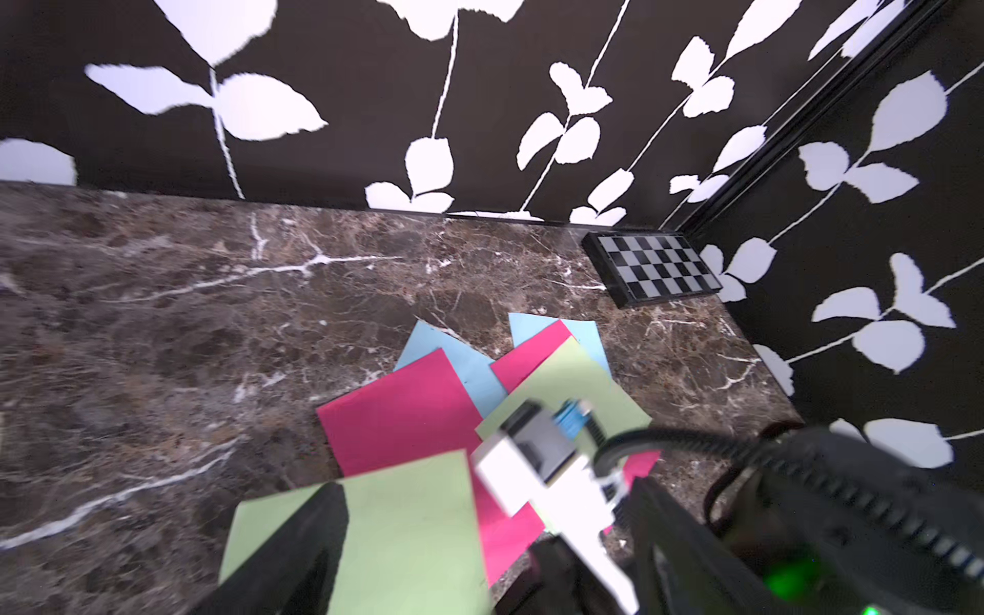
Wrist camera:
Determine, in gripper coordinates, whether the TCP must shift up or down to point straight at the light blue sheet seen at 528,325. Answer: Down.
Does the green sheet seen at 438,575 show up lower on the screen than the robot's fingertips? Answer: Yes.
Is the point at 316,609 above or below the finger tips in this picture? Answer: Below.
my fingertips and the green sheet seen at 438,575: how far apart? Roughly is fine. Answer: 122 mm.
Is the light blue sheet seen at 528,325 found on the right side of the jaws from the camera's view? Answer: Yes.
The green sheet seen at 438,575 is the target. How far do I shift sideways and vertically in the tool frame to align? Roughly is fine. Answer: Left: 23 mm; down: 114 mm.
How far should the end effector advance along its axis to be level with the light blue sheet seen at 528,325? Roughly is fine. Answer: 360 mm.
